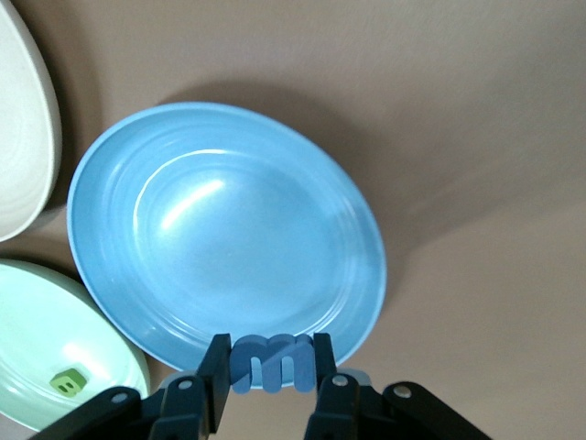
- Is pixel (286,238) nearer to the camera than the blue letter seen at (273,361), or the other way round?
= blue letter seen at (273,361)
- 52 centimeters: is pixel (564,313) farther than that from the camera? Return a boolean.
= false
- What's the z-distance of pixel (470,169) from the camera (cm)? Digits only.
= 18.9
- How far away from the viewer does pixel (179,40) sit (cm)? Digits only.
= 18.6
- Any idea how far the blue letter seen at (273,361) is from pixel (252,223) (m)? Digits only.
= 0.098
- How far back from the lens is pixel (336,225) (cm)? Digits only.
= 20.9
